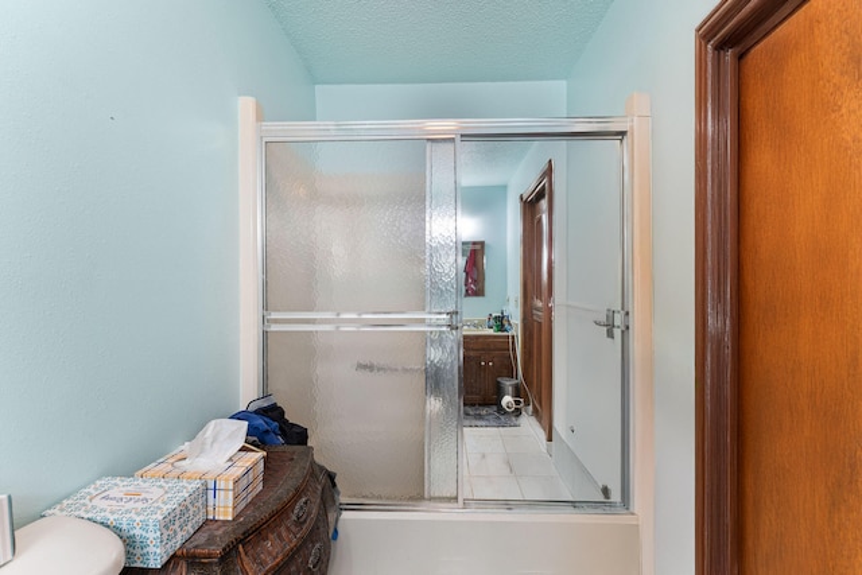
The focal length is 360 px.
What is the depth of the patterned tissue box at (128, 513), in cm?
75.6
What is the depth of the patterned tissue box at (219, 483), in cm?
90.9
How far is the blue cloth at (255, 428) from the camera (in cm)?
130.4
